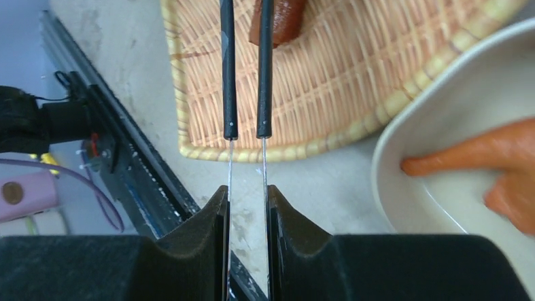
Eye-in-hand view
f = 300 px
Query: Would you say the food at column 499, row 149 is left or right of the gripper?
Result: Right.
